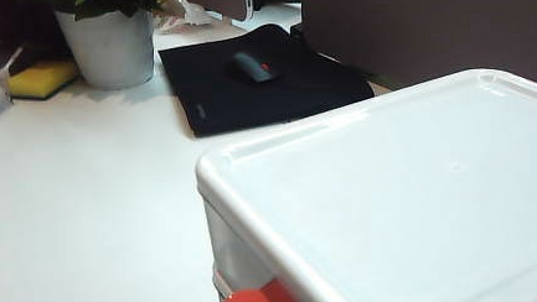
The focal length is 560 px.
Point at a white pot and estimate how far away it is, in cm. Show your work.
Pixel: (110, 43)
Edge pixels: (72, 51), (151, 48)
Size in pixels = sqrt((151 - 72)^2 + (51 - 48)^2) = 79 px
Actual size: about 12.3 cm
Distance from the camera = focal length * actual size / size in pixels = 560 * 12.3 / 79 = 87.2 cm
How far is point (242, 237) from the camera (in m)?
0.198
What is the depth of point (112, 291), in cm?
52.5
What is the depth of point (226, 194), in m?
0.202
